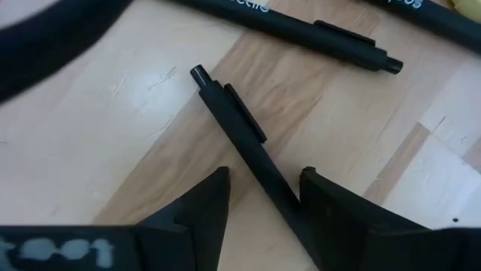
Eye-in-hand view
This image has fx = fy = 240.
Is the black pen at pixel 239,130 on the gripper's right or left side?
left
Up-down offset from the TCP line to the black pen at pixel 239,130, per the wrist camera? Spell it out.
up three centimetres
